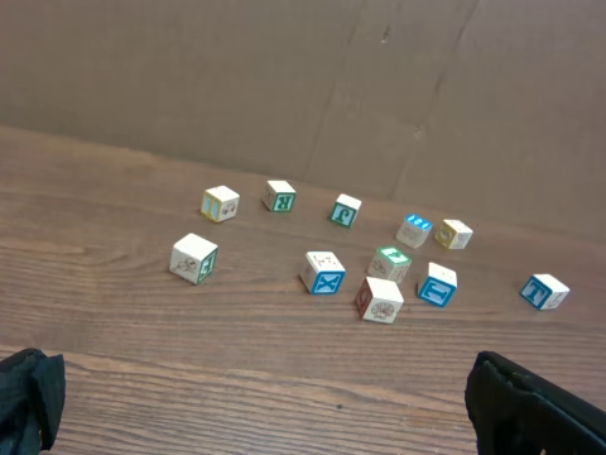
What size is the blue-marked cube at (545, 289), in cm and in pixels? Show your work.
True span ≈ 3.9 cm
Endpoints: (534, 304), (555, 278)
Span in the image = √((555 - 534)² + (304 - 278)²) = 33 px
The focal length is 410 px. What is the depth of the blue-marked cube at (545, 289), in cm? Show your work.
Depth = focal length × true span / span in the image = 410 × 3.9 / 33 = 48.5 cm
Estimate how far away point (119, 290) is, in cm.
34.3
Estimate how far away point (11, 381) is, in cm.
7.7
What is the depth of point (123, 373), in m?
0.28
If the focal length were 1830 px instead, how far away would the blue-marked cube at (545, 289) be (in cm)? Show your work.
Depth = focal length × true span / span in the image = 1830 × 3.9 / 33 = 216.3 cm
